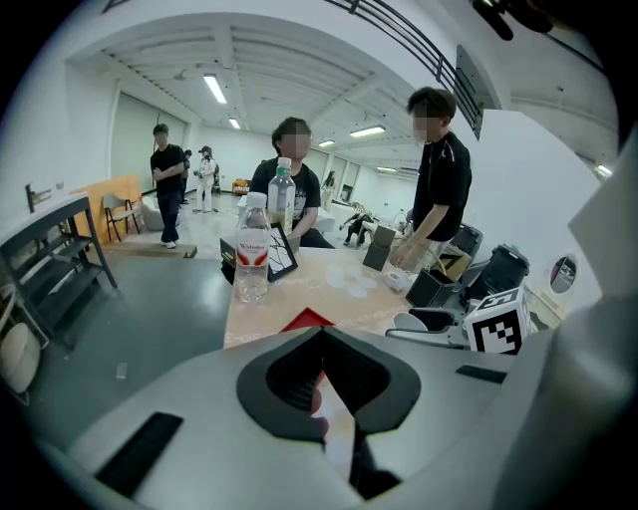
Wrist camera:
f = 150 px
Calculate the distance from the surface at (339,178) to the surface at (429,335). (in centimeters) 562.6 cm
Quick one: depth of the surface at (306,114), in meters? 2.918 m
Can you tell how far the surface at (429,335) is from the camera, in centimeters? 16.3 cm
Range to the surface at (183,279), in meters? 1.050 m
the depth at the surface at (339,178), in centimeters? 502.6 cm
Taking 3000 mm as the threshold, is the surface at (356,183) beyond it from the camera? yes
